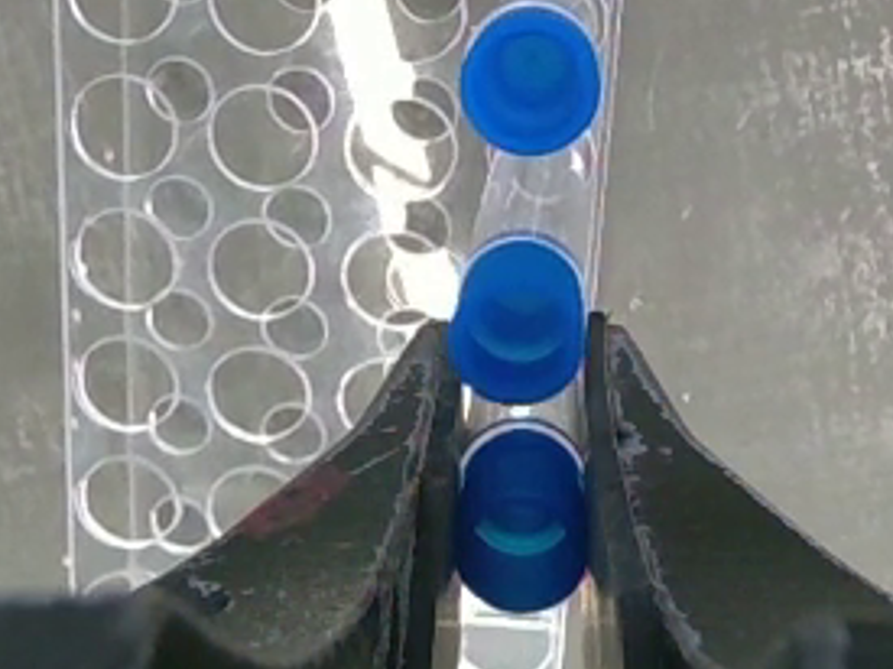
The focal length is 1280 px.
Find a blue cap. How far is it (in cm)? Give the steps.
Location: (524, 475)
Edge pixels: (521, 423), (521, 612)
Apparent span = 612 - 423 = 189 px
True span: about 1.7 cm
Distance = focal length * true span / apparent span = 1280 * 1.7 / 189 = 11.5 cm
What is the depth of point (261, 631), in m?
0.07
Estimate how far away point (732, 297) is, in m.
0.21
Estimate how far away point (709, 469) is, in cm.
10.0
